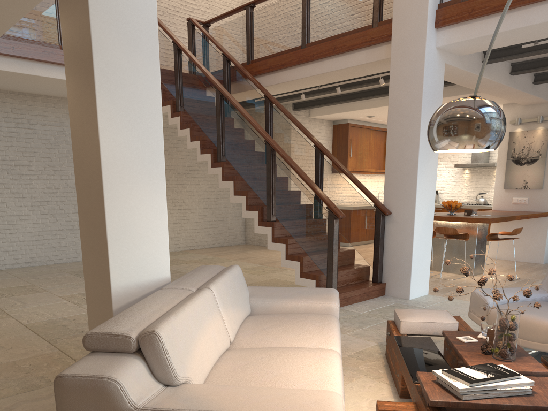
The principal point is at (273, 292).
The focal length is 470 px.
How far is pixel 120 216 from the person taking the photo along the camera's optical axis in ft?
9.91

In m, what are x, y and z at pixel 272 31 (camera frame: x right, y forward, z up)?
(-0.03, 6.99, 3.92)

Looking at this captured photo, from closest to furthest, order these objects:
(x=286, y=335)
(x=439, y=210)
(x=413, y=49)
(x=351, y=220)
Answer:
1. (x=286, y=335)
2. (x=413, y=49)
3. (x=351, y=220)
4. (x=439, y=210)

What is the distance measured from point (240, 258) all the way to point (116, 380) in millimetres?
7403

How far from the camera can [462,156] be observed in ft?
38.9

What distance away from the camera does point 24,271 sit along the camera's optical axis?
7658 millimetres

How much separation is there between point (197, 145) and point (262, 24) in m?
2.21

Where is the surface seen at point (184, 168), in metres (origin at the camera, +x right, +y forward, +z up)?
(-1.89, 9.89, 2.62)

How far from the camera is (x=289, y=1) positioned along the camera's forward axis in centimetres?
667

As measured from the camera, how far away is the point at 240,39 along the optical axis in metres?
7.52

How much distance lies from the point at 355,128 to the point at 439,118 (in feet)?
29.7

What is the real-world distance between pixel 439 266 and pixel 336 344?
17.4 feet

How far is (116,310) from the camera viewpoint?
311cm

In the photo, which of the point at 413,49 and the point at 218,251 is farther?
the point at 218,251

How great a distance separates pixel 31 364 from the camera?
3617 mm

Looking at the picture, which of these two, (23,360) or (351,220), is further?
(351,220)

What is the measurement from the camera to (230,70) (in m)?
7.36

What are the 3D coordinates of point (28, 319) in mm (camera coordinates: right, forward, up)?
(-2569, 4873, -279)

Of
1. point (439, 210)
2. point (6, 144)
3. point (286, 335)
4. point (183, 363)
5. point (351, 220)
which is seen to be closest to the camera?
point (183, 363)

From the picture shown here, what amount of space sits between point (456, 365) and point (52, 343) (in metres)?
3.35

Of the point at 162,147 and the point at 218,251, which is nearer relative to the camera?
the point at 162,147

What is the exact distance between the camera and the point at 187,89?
6766mm

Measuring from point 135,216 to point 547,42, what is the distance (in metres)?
4.83
